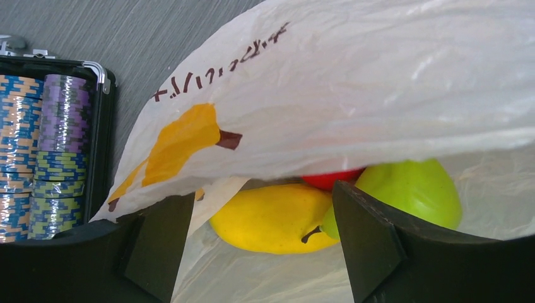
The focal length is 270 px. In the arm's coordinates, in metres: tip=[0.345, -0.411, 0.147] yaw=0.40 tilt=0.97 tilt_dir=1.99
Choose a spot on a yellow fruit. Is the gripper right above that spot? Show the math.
Yellow fruit: pixel (270, 214)
Going straight down, the gripper lands at: (266, 183)
Error right in the image ~ 0.004 m
Error up in the image ~ -0.024 m
Image right, in the arm's axes = (cos(yaw), sin(yaw)) = (cos(0.40), sin(0.40)) = (0.921, 0.389)
Image up, in the arm's axes = (-sin(yaw), cos(yaw)) = (-0.389, 0.921)
Move = error right * image right + error up * image up = 0.004 * (0.921, 0.389) + (-0.024) * (-0.389, 0.921) = (0.013, -0.021) m
Target = tip + move = (0.345, -0.411) + (0.013, -0.021) = (0.358, -0.432) m
Distance to move = sqrt(0.013**2 + (-0.021)**2) = 0.025 m
Lined up (within 0.02 m)? 0.025 >= 0.02, so no
